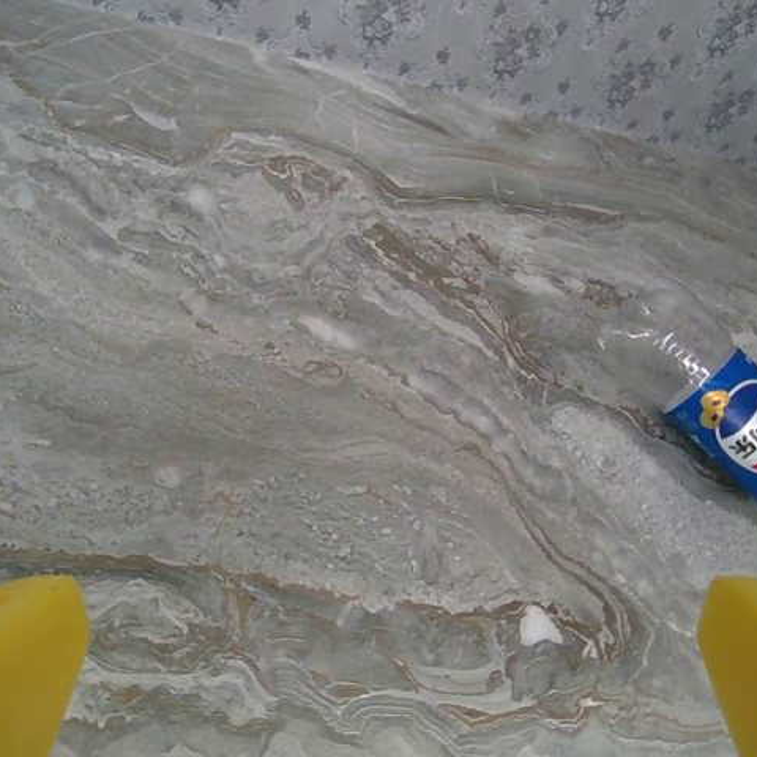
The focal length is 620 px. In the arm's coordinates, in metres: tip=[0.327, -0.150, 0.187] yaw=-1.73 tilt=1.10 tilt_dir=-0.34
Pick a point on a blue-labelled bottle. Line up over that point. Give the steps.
Blue-labelled bottle: at (667, 350)
Going straight down, the gripper lands at: (239, 732)
Error right in the image ≈ 0.212 m
Error up in the image ≈ 0.194 m
Image right, in the arm's axes = (cos(yaw), sin(yaw)) = (cos(-1.73), sin(-1.73)) = (-0.159, -0.987)
Image up, in the arm's axes = (-sin(yaw), cos(yaw)) = (0.987, -0.159)
Move = error right × image right + error up × image up = 0.212 × (-0.159, -0.987) + 0.194 × (0.987, -0.159) = (0.158, -0.240) m
New position = tip + move = (0.327, -0.150) + (0.158, -0.240) = (0.485, -0.390) m
Distance to move = √(0.158² + (-0.240)²) = 0.287 m
Lined up already (within 0.02 m)? 0.287 ≥ 0.02, so no
